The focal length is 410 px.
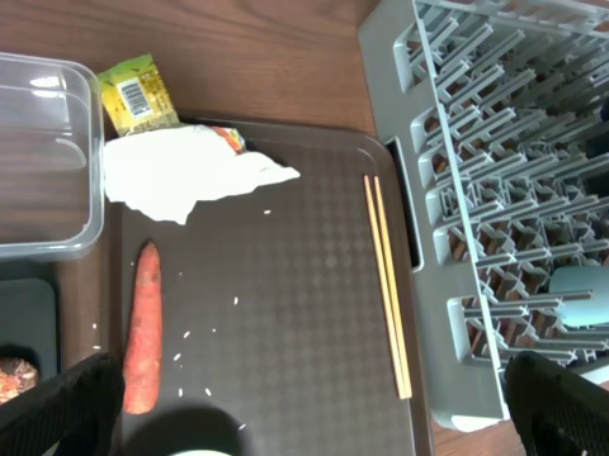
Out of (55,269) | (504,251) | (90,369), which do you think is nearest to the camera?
(90,369)

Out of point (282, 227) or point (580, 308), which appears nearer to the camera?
point (282, 227)

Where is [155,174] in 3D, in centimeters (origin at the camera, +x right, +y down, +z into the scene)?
(-12.5, -4.5, 35.0)

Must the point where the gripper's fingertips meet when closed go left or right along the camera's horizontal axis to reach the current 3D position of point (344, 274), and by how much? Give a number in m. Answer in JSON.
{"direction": "right", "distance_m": 0.040}

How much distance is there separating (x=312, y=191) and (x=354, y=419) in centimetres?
23.2

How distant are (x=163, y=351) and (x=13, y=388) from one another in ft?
0.342

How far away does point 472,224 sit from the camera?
50.0 centimetres

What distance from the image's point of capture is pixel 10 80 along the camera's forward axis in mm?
287

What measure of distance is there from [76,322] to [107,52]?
0.821 feet

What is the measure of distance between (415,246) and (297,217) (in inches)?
5.10

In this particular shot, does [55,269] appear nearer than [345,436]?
Yes

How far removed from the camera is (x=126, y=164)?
0.340m

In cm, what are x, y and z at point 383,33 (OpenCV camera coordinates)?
(9.1, -22.3, 46.8)

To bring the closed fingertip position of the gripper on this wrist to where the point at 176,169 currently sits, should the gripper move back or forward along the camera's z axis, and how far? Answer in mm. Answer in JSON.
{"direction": "forward", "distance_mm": 260}

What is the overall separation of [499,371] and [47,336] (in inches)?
14.75

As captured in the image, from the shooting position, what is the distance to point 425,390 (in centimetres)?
42.1

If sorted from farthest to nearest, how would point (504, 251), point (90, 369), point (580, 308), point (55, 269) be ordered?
point (504, 251) > point (580, 308) > point (55, 269) > point (90, 369)

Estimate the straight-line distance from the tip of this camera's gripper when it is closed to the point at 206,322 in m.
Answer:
0.292

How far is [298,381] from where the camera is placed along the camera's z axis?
0.387 meters

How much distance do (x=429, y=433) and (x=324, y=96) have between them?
381 mm

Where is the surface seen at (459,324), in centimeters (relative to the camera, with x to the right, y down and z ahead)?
(15.1, 9.4, 39.6)

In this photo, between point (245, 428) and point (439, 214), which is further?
point (439, 214)

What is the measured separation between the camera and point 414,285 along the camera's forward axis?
17.32 inches

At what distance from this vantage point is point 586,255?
0.525m

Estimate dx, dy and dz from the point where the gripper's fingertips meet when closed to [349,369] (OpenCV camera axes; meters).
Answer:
(0.043, 0.107, 0.313)

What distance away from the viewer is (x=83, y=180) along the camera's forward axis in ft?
1.174

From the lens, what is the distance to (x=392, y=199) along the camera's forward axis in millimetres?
460
